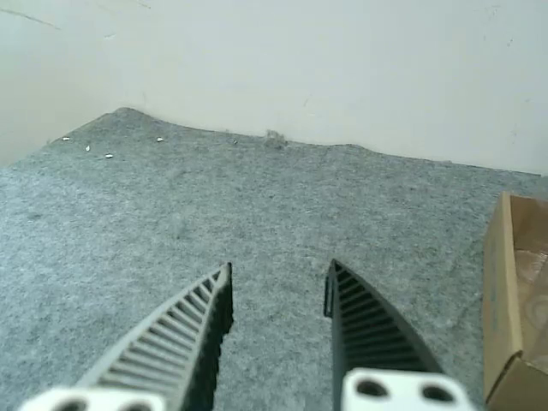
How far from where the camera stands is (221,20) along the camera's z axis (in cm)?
45.1

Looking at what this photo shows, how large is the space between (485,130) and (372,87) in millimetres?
128

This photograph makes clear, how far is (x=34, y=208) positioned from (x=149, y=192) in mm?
112

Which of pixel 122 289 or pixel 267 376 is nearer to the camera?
pixel 267 376

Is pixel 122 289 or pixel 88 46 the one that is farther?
pixel 88 46

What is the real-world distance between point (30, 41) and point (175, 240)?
17.63 inches

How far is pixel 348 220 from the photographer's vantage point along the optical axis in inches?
14.04

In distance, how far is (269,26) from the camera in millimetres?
435

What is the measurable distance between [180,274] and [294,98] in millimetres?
267

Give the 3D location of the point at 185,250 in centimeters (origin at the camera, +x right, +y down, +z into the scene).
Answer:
(-7.5, 3.7, 33.1)

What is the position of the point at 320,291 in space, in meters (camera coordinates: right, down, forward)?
(0.036, 0.063, 0.288)

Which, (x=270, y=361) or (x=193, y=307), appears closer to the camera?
(x=193, y=307)

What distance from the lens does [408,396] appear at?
2.79 inches

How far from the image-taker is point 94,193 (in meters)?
0.411

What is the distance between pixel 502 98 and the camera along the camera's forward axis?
392 mm

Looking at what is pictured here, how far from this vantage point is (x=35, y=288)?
0.987ft

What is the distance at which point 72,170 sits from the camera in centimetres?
45.1
